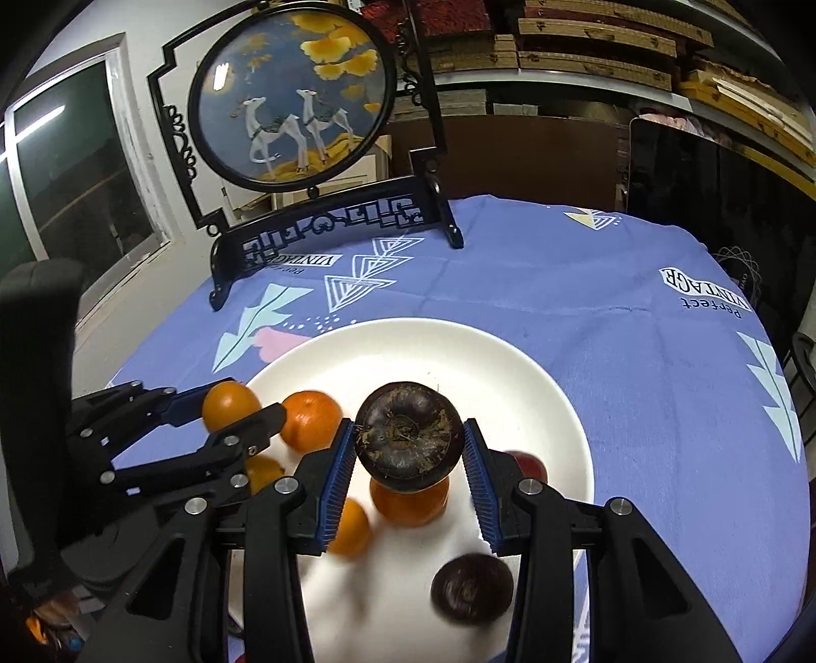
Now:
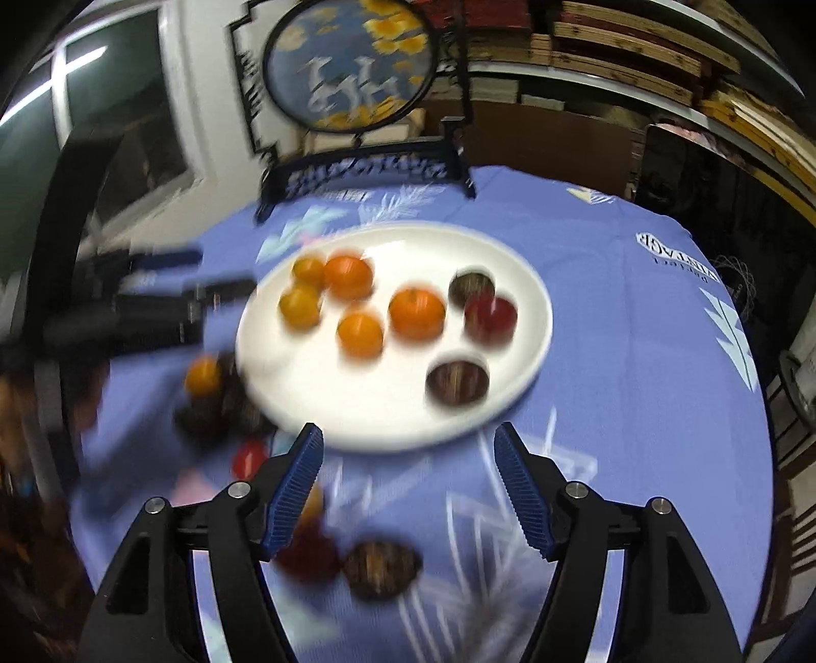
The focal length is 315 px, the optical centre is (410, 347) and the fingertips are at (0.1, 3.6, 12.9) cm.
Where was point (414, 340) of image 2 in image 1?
[413, 530]
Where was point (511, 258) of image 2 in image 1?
[523, 358]
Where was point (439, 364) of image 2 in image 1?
[448, 568]
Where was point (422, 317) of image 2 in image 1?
[418, 501]
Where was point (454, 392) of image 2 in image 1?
[469, 612]
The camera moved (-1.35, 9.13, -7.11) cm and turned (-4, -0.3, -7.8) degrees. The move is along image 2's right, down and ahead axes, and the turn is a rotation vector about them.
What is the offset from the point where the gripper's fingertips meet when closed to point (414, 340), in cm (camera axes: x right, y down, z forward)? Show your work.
In image 1: (413, 530)
Lens distortion: too large to triangulate
Estimated depth ≈ 23.8 cm
Right of the camera = (x - centre x) × depth / focal length = (414 - 410) × 23.8 / 315 = 0.3 cm
Down from the camera = (y - centre y) × depth / focal length = (340 - 347) × 23.8 / 315 = -0.5 cm
From the fingertips = (right, down, depth) - fingertips = (0.3, -0.5, 23.8) - (0.1, 3.6, 12.9) = (0.2, -4.1, 10.9) cm
Between the fingers? no
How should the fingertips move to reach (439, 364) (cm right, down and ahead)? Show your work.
In image 1: (448, 568)
Lens distortion: too large to triangulate
Estimated depth ≈ 20.2 cm
Right of the camera = (x - centre x) × depth / focal length = (439 - 410) × 20.2 / 315 = 1.9 cm
Down from the camera = (y - centre y) × depth / focal length = (364 - 347) × 20.2 / 315 = 1.1 cm
From the fingertips = (right, down, depth) - fingertips = (1.9, 1.1, 20.2) - (0.1, 3.6, 12.9) = (1.8, -2.5, 7.3) cm
Between the fingers? no
